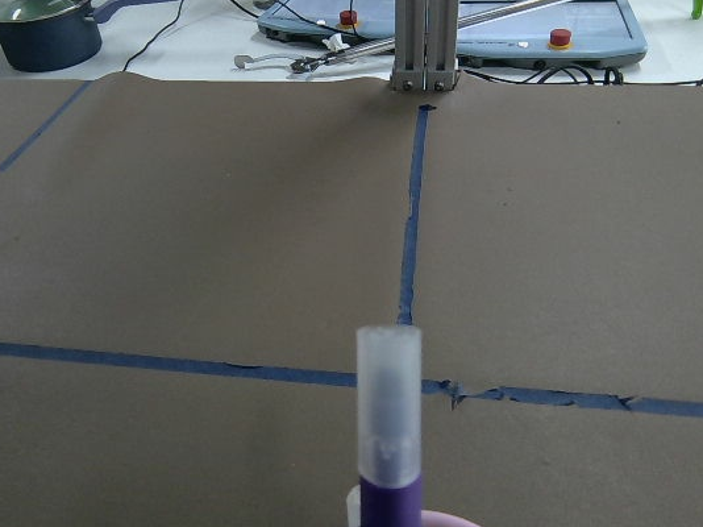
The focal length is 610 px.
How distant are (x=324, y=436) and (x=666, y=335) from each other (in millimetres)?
225

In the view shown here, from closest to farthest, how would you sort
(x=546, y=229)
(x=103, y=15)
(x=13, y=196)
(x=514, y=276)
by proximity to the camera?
(x=514, y=276)
(x=546, y=229)
(x=13, y=196)
(x=103, y=15)

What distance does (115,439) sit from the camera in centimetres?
35.3

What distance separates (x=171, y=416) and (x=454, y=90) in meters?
0.453

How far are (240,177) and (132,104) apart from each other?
0.686 ft

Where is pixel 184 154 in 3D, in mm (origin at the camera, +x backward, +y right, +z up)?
(-581, -161, 105)

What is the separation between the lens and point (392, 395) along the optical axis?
0.698 ft

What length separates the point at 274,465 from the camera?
33.7cm

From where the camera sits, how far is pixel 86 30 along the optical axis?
3.268 ft

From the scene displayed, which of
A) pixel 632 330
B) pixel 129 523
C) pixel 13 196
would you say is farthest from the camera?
pixel 13 196

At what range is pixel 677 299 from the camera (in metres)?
0.413

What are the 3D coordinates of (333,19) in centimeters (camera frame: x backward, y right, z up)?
(-100.6, -3.0, 41.0)

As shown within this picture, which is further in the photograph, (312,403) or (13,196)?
(13,196)

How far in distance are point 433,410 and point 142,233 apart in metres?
0.279

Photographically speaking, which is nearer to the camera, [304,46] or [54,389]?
[54,389]

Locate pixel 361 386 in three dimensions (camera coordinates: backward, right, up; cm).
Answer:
(-21.6, 0.3, -4.3)

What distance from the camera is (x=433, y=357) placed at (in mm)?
387

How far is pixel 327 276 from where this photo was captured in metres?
0.446

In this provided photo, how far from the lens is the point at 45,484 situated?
33.4 centimetres

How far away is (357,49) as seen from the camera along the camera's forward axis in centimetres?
91.9

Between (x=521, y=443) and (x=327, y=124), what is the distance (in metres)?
0.379

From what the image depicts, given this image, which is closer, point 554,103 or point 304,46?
point 554,103

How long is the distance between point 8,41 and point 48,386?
811mm
